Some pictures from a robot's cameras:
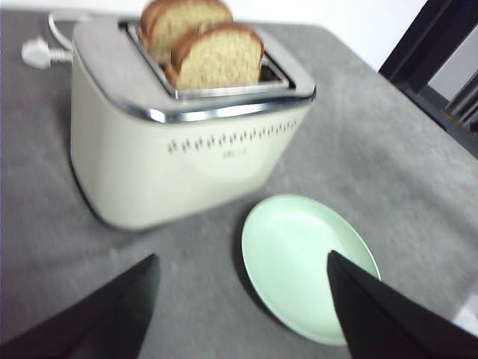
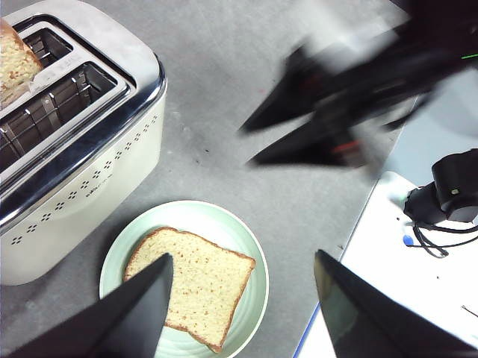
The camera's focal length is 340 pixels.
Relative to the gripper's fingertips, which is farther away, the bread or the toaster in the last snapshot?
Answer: The bread.
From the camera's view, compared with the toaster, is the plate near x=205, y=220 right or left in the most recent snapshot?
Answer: Right.
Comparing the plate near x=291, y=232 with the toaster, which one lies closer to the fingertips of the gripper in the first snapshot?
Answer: The toaster.
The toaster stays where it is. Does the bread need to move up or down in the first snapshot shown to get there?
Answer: Down.
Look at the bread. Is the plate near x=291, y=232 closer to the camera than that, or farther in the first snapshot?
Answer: Farther.
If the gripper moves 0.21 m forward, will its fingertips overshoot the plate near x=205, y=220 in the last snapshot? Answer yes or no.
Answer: No.
